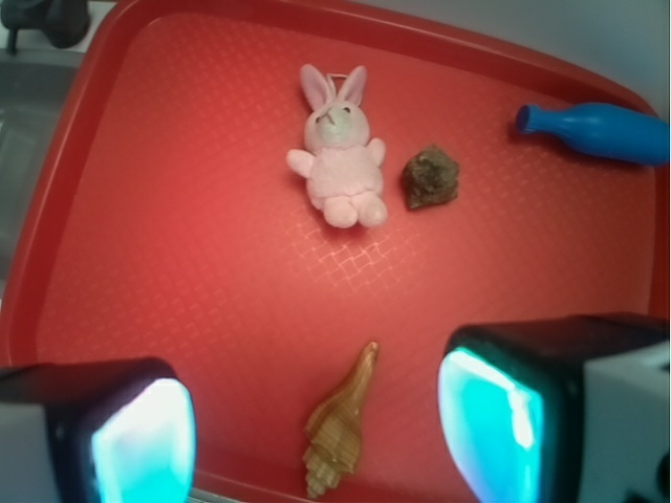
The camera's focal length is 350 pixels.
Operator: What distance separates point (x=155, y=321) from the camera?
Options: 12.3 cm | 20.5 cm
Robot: 20.5 cm
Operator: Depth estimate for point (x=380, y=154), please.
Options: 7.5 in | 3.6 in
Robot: 7.5 in
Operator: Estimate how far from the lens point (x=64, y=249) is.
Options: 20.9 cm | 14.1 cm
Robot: 20.9 cm
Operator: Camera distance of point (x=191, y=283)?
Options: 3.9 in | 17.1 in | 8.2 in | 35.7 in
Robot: 8.2 in
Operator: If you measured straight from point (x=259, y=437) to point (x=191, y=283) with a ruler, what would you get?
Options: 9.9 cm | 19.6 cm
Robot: 9.9 cm
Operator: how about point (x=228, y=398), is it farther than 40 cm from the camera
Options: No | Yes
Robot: No
